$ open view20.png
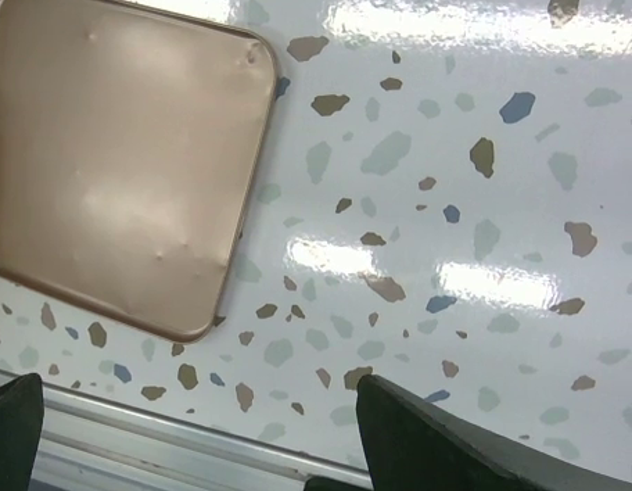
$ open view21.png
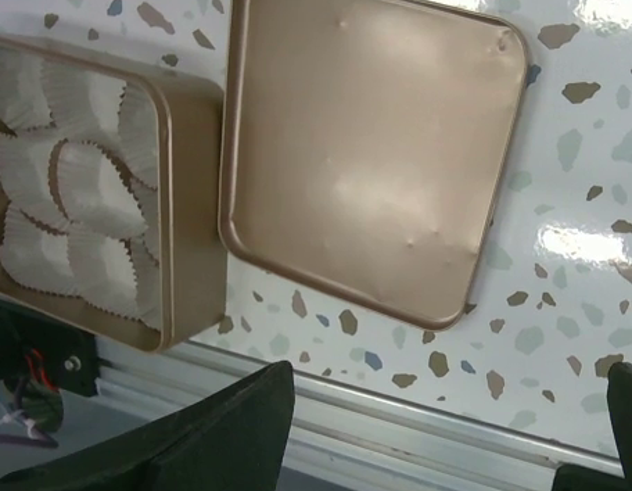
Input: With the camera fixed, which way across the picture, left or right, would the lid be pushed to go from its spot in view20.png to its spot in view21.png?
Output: right
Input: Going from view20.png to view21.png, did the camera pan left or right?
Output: left
